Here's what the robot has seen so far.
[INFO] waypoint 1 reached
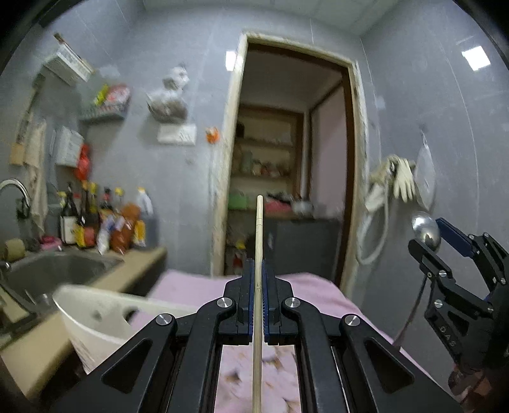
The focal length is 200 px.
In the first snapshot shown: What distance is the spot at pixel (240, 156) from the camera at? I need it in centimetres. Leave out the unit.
211.7

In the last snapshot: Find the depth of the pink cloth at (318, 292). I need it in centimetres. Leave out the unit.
45.8

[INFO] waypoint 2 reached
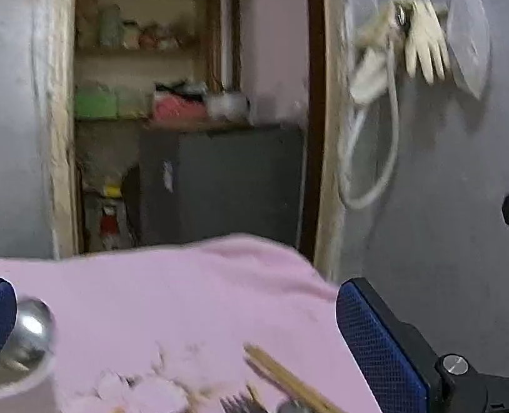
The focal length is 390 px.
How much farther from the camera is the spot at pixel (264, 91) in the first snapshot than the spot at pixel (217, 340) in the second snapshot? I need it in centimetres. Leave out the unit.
160.0

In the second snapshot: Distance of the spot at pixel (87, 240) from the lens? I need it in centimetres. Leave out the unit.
178.4

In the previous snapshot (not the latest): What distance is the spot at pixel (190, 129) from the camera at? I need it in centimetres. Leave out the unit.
76.7

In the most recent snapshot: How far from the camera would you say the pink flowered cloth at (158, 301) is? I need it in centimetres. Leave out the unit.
42.9

